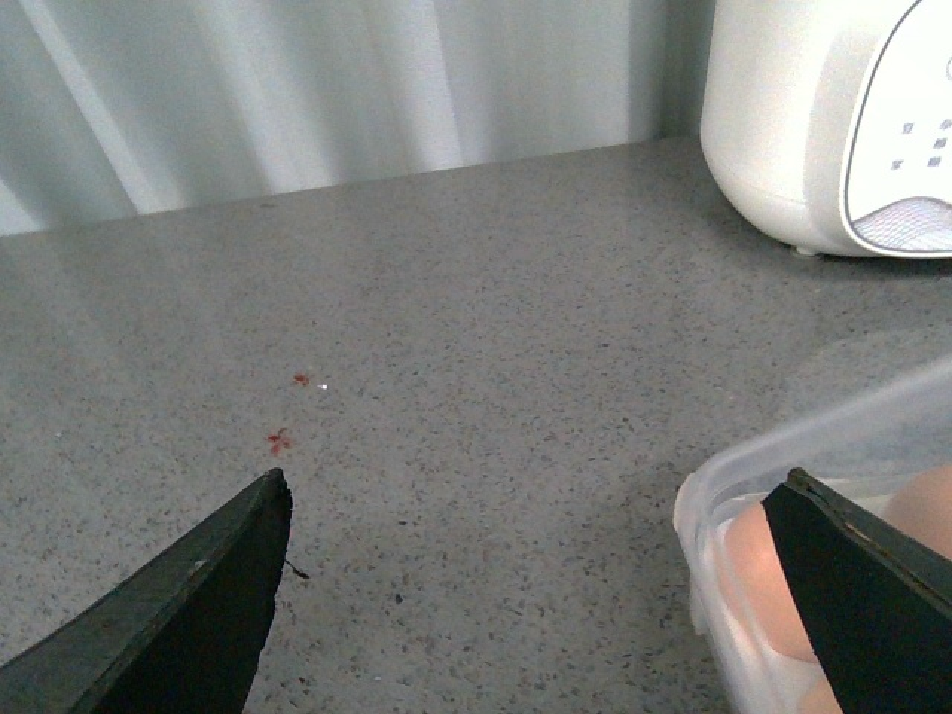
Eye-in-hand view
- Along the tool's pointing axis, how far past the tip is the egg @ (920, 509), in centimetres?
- 3.8 centimetres
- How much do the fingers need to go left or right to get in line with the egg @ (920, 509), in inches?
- 4.3 inches to the right
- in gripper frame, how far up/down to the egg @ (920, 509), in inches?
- 1.6 inches down
